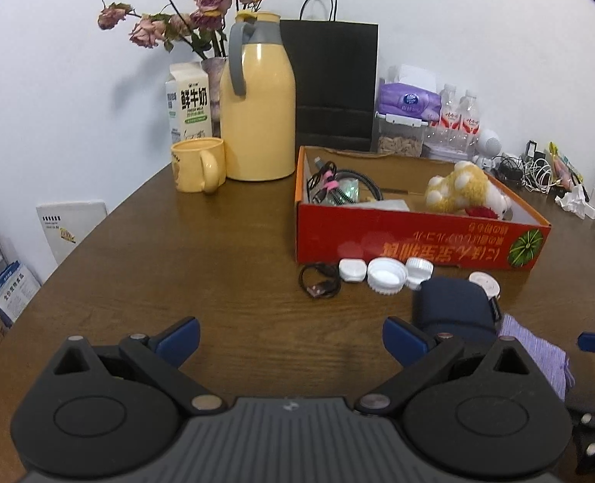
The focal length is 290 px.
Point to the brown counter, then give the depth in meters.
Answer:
(217,260), 0.304 meters

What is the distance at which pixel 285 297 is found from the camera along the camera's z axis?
0.850 feet

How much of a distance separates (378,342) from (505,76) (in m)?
0.839

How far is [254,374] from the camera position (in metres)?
0.189

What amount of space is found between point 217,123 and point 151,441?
2.044 feet

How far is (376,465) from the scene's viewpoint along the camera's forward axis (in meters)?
0.039

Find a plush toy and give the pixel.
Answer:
(463,189)

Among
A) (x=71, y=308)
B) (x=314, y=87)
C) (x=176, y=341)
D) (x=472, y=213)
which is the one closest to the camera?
(x=176, y=341)

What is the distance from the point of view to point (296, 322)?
0.233 metres

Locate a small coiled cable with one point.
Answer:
[319, 281]

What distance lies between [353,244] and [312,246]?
0.040 meters

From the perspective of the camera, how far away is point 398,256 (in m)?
0.287

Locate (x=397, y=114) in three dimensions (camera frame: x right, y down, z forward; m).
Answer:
(0.211, -0.269, 0.539)

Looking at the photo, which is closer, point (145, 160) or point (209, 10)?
point (209, 10)

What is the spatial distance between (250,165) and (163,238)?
214 millimetres

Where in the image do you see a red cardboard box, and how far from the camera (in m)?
[420, 241], 0.275 m

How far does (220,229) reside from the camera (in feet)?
1.183

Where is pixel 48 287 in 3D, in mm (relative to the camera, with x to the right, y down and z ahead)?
(-297, 53, 243)

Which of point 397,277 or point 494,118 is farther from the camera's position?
point 494,118

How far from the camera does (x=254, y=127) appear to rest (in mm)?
453

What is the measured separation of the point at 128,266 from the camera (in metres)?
0.289
